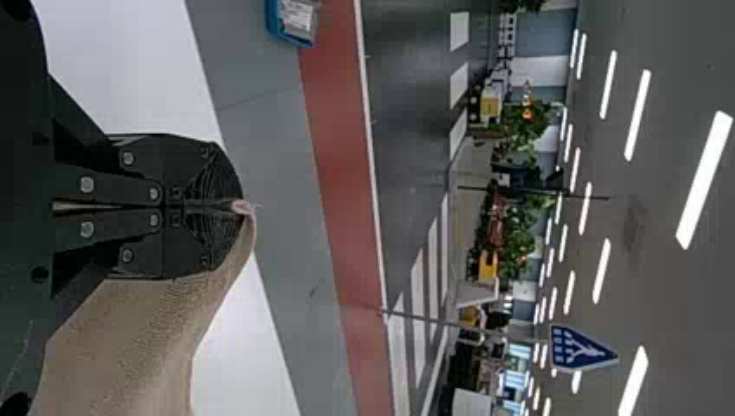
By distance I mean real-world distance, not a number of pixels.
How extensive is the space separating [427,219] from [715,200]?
3.138m

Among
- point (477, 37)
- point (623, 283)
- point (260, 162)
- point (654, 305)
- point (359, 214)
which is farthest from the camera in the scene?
point (477, 37)

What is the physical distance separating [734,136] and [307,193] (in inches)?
128.84

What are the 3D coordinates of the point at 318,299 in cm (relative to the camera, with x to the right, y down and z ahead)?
(-32.5, 60.8, 246.6)

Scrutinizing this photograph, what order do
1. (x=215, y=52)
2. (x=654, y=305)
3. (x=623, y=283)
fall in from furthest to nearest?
(x=623, y=283) > (x=654, y=305) > (x=215, y=52)

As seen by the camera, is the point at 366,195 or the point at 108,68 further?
the point at 366,195

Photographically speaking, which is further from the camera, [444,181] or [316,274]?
[444,181]

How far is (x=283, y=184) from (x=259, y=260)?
417 mm

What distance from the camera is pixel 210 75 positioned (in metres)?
1.464

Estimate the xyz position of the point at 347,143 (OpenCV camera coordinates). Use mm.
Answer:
(-144, -454, 2687)

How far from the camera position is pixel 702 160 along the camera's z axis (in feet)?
10.608

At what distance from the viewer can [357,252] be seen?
10.005 feet

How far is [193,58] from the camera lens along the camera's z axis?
42.0 cm

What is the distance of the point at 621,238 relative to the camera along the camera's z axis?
5.549 meters

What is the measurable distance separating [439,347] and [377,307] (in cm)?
434.0

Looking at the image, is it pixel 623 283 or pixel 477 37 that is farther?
pixel 477 37

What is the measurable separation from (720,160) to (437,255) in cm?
387.5

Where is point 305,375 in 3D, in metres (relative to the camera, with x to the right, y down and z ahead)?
(-0.396, 1.083, 2.399)

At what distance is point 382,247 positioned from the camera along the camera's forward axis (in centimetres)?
361.4

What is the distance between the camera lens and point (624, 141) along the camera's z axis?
5.809 m

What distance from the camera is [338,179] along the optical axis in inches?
102.87

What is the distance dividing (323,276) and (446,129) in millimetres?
4429

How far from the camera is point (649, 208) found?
14.840 ft
